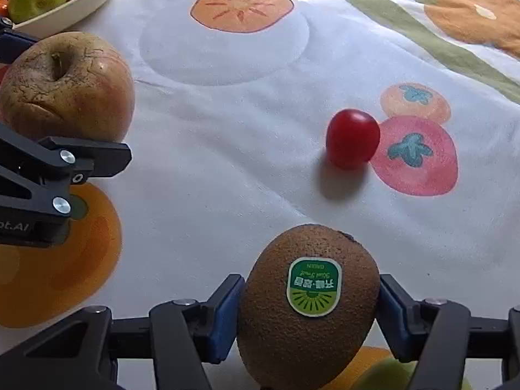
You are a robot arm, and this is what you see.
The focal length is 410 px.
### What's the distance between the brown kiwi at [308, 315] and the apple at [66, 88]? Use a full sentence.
The brown kiwi at [308, 315] and the apple at [66, 88] are 133 mm apart.

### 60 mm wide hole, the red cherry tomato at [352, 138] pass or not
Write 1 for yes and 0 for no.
1

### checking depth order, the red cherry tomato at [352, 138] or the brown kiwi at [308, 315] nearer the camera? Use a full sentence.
In the comparison between the red cherry tomato at [352, 138] and the brown kiwi at [308, 315], the closer to the camera is the brown kiwi.

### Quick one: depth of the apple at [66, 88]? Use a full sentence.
The camera sees the apple at [66, 88] at a depth of 148 mm.

